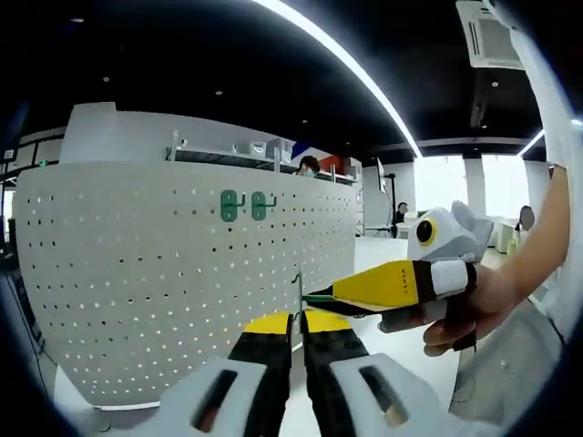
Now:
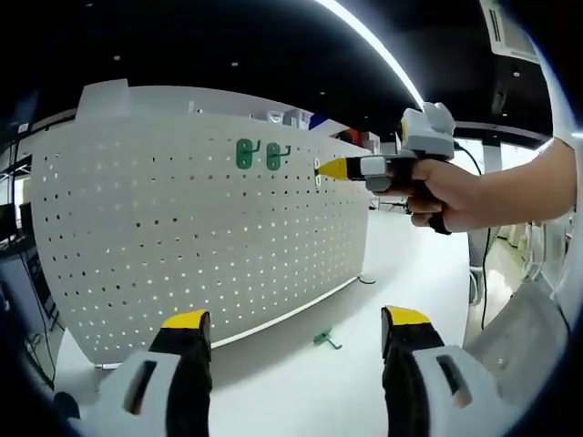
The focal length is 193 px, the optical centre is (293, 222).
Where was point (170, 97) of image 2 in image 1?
[156, 125]
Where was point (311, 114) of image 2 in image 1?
[294, 142]
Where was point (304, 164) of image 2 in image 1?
[290, 210]
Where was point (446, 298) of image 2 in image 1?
hidden
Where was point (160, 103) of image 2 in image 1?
[146, 130]
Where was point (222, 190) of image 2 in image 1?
[207, 244]
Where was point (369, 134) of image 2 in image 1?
[351, 159]
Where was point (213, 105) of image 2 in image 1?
[197, 134]
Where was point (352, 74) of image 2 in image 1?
[333, 100]
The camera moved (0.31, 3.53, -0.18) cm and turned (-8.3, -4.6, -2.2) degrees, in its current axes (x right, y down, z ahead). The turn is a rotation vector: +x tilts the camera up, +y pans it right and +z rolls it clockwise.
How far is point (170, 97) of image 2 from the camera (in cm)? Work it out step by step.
Match in image 1: (156, 125)
Lens distortion: too large to triangulate
Depth ≈ 184.5 cm
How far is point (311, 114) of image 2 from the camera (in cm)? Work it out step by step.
Match in image 1: (294, 142)
Lens distortion: too large to triangulate
Depth ≈ 347.7 cm
